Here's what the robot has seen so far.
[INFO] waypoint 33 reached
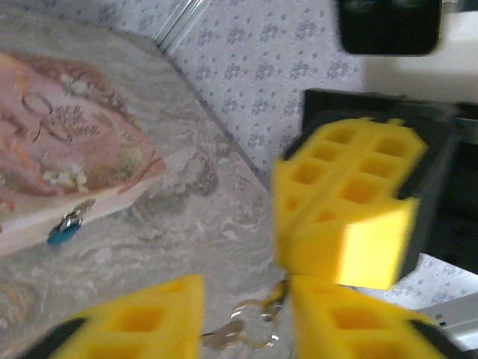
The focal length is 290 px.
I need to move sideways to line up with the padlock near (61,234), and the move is 18 cm left.
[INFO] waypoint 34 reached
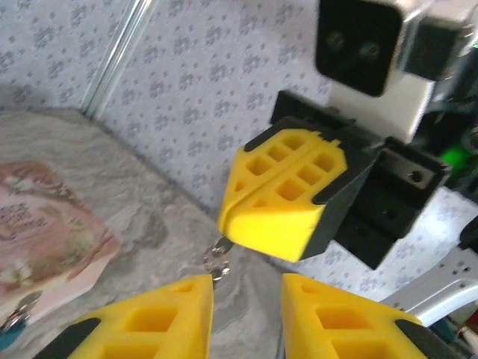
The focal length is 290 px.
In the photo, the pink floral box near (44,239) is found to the left of the gripper.
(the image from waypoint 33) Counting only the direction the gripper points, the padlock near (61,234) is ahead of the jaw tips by 16 cm.
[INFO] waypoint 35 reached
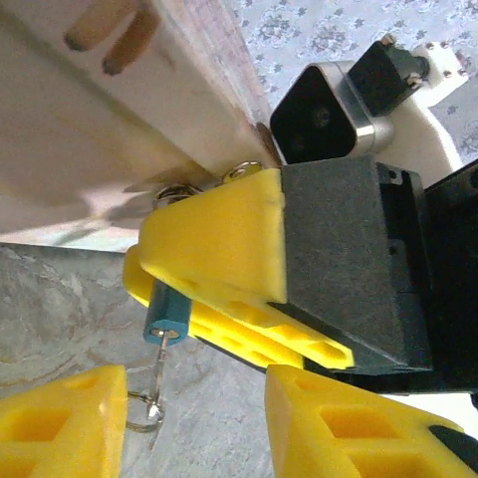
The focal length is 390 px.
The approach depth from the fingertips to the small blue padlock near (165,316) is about 2 cm.
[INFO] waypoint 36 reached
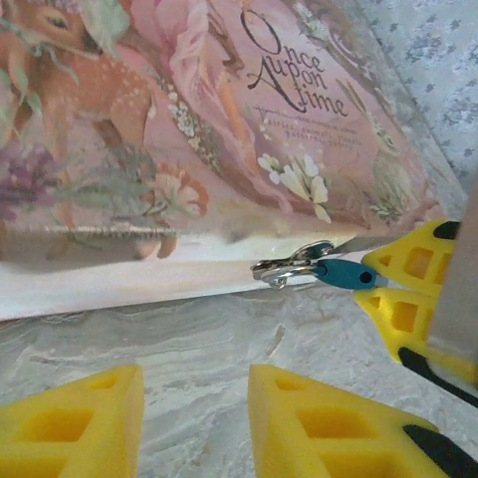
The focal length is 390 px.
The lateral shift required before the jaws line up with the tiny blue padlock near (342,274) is 6 cm right.
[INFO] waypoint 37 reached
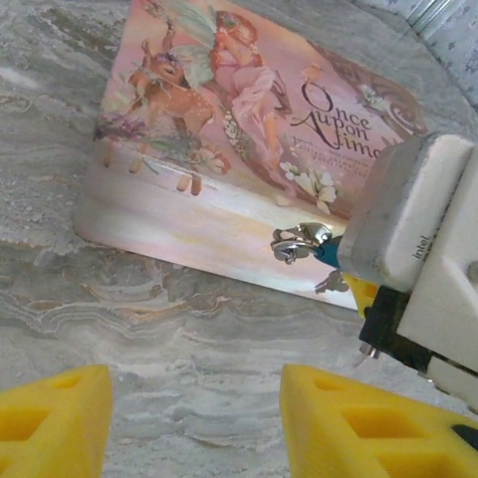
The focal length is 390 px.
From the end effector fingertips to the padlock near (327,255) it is 14 cm.
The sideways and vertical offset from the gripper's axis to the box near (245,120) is 3 cm right and 4 cm up.
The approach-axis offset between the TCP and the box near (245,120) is 16 cm.
